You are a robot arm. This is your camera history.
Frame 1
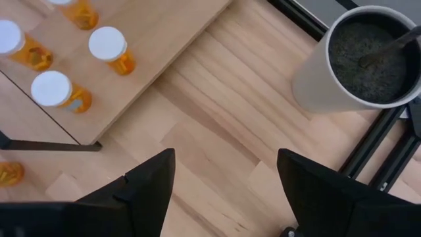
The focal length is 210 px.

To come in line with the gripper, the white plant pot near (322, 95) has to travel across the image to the left.
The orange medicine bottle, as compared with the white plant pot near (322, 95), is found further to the left in the image.
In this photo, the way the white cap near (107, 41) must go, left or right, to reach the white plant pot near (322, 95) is right.
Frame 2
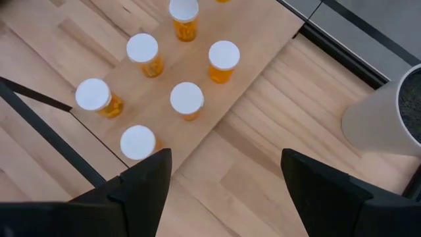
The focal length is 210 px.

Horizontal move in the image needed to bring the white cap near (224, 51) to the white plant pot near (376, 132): right.
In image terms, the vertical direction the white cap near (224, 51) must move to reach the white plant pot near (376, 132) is down.
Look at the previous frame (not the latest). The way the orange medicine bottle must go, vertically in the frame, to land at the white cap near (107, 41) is up.
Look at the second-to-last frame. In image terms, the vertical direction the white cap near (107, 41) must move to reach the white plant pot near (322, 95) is down.
